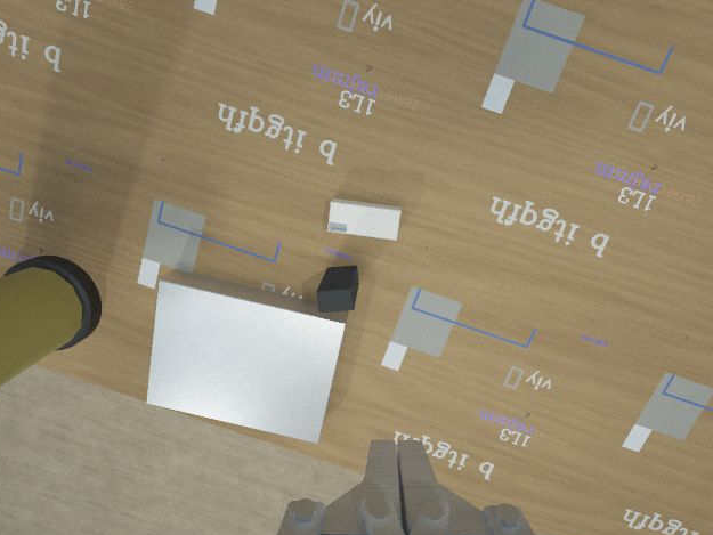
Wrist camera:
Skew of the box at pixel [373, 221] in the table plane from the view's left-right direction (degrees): 7
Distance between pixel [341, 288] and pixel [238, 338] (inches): 4.5
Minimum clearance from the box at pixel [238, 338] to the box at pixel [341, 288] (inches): 0.7
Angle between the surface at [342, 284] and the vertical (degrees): 2
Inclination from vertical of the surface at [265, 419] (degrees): 90
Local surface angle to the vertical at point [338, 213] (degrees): 90
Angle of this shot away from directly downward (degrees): 15
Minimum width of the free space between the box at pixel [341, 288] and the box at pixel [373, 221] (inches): 1.2
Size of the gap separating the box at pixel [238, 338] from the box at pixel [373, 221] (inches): 2.8
